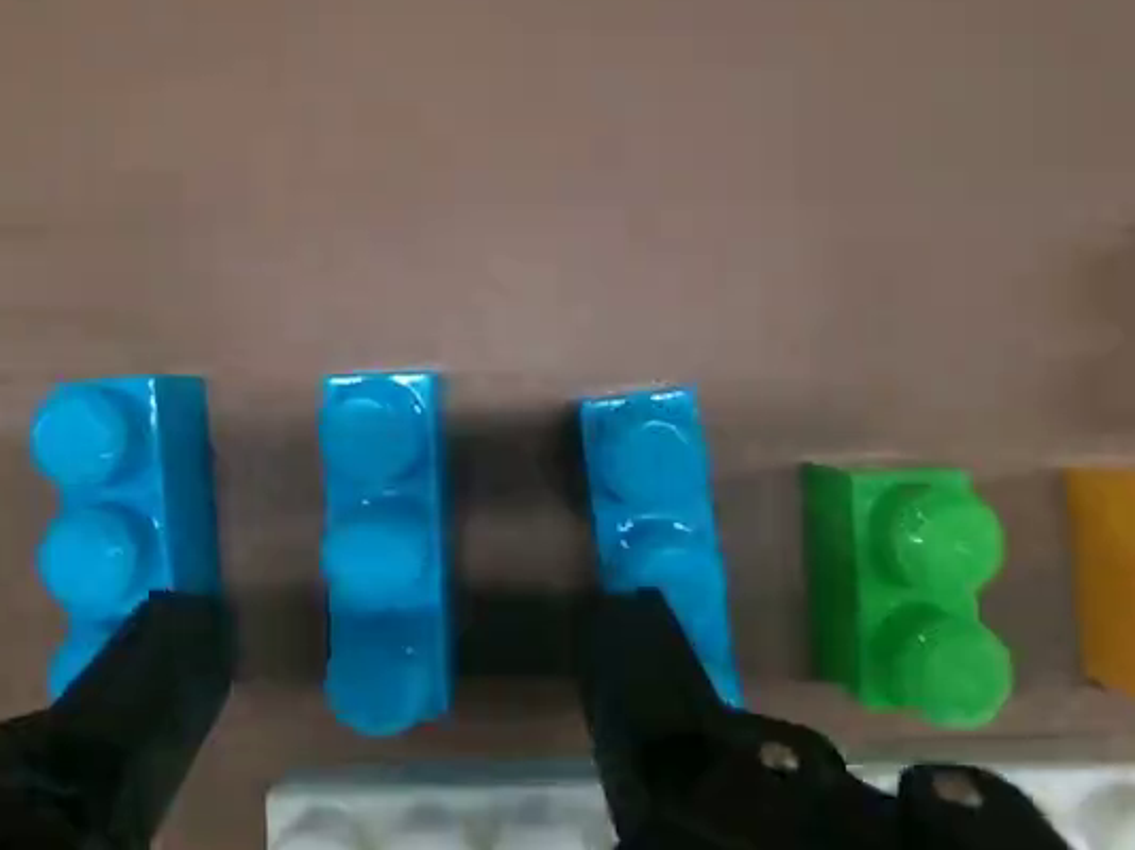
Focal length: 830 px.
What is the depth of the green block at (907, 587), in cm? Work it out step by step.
Real size ≈ 6.1 cm
Endpoints: (900, 469), (916, 715)
Size in the image = √((916 − 900)² + (715 − 469)²) = 247 px
Depth = focal length × real size ÷ size in the image = 830 × 6.1 ÷ 247 = 20.5 cm
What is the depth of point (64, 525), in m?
0.21
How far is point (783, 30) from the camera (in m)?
0.26
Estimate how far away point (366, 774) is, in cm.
25.1
